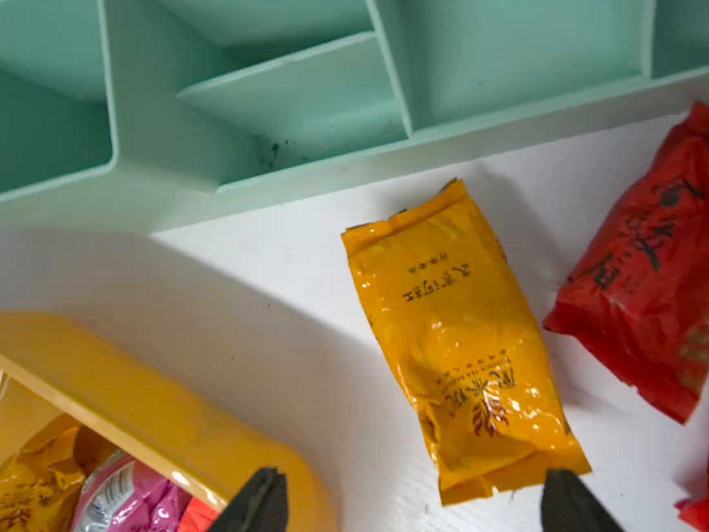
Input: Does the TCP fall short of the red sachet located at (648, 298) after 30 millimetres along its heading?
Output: Yes
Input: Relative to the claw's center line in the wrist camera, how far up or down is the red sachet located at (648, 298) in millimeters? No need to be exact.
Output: 8 up
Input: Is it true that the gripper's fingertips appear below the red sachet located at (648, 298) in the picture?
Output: Yes
